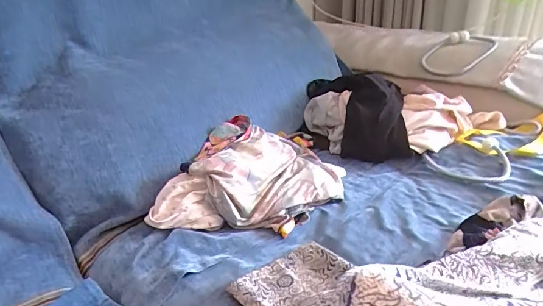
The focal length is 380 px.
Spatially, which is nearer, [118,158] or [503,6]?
[118,158]

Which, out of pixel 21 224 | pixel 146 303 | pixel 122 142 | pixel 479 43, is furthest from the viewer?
pixel 479 43

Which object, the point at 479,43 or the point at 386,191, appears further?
the point at 479,43

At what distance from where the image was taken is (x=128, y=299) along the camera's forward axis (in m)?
0.489

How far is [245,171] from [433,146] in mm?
378

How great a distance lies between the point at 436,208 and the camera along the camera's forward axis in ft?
2.006

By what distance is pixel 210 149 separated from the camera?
65.6cm

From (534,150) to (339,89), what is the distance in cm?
38.3

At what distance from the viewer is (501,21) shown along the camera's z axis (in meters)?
1.282

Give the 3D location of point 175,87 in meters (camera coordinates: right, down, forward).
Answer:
(-0.177, -0.120, 0.703)

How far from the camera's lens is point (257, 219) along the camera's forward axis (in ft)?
1.854

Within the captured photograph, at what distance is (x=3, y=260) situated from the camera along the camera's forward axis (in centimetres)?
52.4

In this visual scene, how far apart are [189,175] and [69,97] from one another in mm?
232

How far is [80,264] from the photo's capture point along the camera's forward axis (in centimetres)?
55.7

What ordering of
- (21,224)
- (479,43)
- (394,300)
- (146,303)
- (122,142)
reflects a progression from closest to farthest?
(394,300) < (146,303) < (21,224) < (122,142) < (479,43)

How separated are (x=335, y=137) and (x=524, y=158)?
1.112ft

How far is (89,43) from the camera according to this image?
69.6cm

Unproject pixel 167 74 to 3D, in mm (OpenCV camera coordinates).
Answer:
(-198, -150, 733)

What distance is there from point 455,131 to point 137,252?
62.3cm

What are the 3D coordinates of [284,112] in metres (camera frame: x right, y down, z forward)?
(0.029, -0.088, 0.837)

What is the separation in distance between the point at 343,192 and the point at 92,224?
395 mm

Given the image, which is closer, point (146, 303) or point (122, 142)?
point (146, 303)

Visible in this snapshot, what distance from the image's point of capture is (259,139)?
2.290 ft
